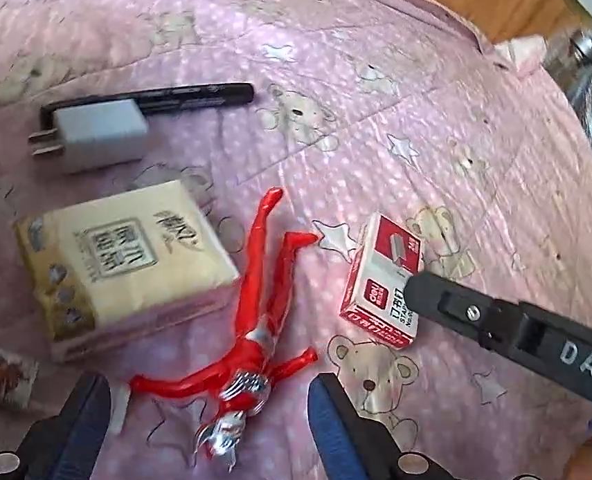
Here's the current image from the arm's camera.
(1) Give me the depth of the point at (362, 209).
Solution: approximately 25.5 cm
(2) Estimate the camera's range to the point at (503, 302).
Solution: approximately 14.2 cm
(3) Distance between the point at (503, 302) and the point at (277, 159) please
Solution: approximately 15.5 cm
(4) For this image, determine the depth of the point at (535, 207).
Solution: approximately 39.1 cm
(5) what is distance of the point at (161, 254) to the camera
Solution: approximately 15.2 cm
